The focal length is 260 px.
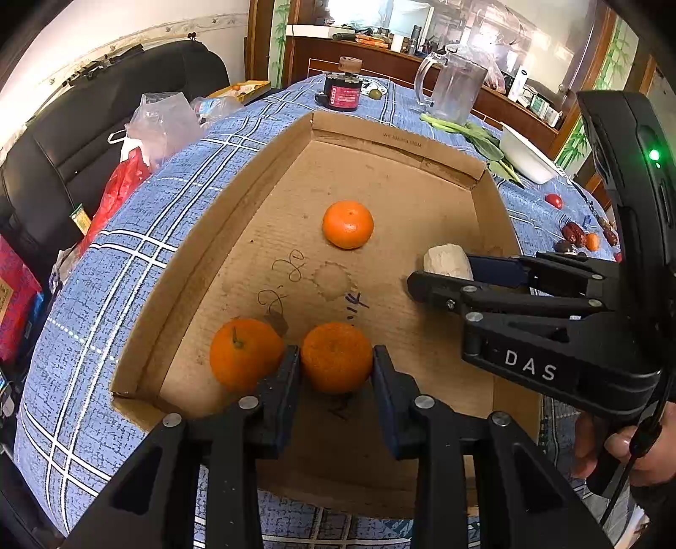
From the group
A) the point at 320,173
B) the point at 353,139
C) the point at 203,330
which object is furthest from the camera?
the point at 353,139

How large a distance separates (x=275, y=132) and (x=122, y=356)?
267 millimetres

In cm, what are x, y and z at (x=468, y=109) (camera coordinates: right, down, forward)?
(23.8, -31.7, 34.5)

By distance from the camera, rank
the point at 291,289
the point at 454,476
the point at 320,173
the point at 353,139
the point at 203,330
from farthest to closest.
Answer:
the point at 353,139 > the point at 320,173 > the point at 291,289 > the point at 203,330 > the point at 454,476

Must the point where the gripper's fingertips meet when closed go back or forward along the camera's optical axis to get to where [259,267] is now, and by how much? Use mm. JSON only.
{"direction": "forward", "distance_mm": 28}

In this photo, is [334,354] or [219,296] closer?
[334,354]

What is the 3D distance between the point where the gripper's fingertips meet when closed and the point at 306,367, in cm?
2.7

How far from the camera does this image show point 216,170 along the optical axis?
0.203m

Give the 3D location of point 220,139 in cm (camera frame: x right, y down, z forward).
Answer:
(-12.4, -15.5, 22.7)

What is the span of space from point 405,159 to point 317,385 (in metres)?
0.249

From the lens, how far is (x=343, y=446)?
4.32 inches

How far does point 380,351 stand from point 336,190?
15.1 centimetres

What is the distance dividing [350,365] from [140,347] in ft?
0.323

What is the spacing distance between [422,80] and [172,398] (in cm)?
51.0

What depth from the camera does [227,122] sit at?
254mm

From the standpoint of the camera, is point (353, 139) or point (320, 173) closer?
point (320, 173)

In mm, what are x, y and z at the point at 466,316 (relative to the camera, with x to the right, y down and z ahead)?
(47, 12, 85)

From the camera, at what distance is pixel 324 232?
16.5 centimetres

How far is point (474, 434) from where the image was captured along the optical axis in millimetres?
62

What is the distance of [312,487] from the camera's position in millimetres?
79

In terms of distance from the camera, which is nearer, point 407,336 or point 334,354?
point 334,354

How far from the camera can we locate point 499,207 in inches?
7.74

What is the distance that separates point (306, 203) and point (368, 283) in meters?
0.084

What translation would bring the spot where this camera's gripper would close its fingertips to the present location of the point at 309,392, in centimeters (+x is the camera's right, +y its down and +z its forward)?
(-1.4, 1.9, -0.8)

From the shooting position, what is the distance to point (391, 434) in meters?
0.069

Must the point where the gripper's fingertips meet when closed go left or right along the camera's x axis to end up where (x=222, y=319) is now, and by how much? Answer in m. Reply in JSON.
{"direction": "left", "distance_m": 0.065}

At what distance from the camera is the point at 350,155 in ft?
0.821
